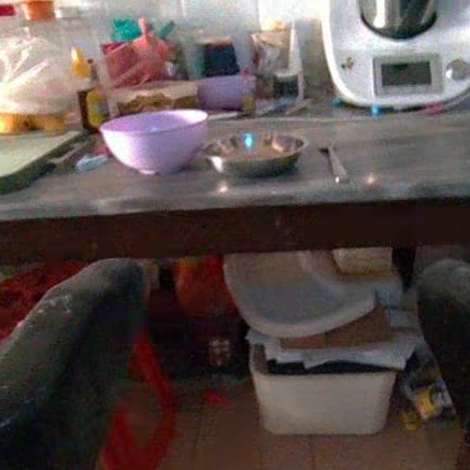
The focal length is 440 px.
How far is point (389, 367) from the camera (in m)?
0.91
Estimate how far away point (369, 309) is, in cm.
97.4
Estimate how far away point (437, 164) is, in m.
0.54
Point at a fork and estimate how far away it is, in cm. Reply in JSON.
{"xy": [332, 160], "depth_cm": 56.5}
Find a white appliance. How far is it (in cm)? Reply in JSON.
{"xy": [403, 48], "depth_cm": 81.4}
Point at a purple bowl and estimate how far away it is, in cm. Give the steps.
Pixel: (154, 140)
Edges: (106, 145), (206, 139)
Size in the image = √((206 - 106)² + (145 - 139)²) = 100 px
Real size ≈ 12.5 cm
Distance = focal length × real size / size in the image = 440 × 12.5 / 100 = 55.0 cm
